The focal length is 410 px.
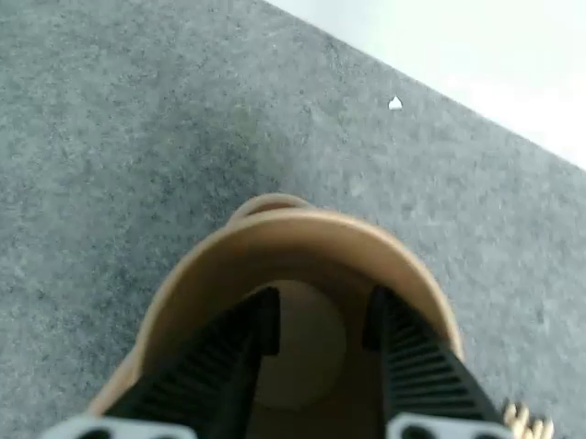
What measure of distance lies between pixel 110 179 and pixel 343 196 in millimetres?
151

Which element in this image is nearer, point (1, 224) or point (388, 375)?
point (388, 375)

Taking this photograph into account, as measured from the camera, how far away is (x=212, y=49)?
29.9 centimetres

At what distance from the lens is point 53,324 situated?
24.7 cm

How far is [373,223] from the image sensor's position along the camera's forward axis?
0.277 meters

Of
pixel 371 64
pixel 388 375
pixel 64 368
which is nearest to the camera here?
pixel 388 375

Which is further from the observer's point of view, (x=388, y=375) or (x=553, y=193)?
(x=553, y=193)

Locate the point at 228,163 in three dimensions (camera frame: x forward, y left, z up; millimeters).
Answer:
(278, 43, 37)

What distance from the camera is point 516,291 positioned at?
272 mm

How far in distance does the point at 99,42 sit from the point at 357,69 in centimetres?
18.3

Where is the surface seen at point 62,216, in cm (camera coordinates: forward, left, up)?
(26.2, 14.3, 0.2)

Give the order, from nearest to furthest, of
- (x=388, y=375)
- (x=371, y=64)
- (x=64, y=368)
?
(x=388, y=375)
(x=64, y=368)
(x=371, y=64)

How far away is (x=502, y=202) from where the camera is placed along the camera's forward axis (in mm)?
287

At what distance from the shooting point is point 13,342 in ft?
0.798

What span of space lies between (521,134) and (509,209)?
60mm

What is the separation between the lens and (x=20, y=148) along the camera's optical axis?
0.270 meters

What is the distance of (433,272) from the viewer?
27.1cm

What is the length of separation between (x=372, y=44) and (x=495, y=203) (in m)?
0.146

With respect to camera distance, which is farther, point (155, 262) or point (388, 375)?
point (155, 262)

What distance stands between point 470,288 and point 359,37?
19.7 cm

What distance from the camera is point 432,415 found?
7.8 cm

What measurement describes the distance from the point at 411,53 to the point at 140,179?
0.215m

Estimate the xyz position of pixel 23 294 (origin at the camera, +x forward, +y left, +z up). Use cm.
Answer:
(25.0, 15.9, -4.5)
